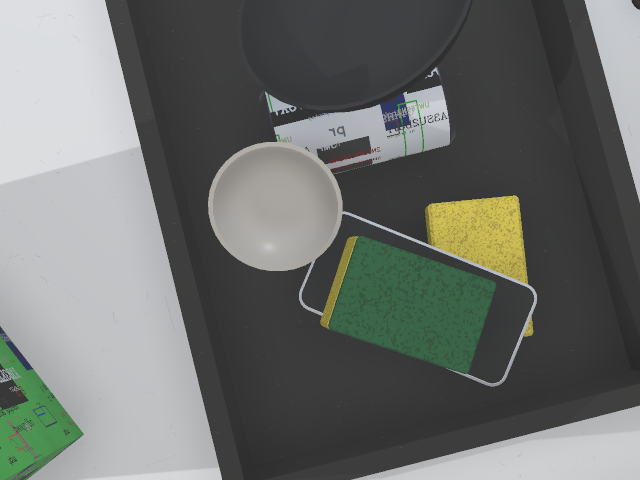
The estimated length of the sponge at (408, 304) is 97 mm.
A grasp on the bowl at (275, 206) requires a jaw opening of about 85 mm.
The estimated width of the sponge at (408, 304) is 61 mm.
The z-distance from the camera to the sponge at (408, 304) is 639 mm.
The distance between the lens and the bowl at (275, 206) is 677 mm.
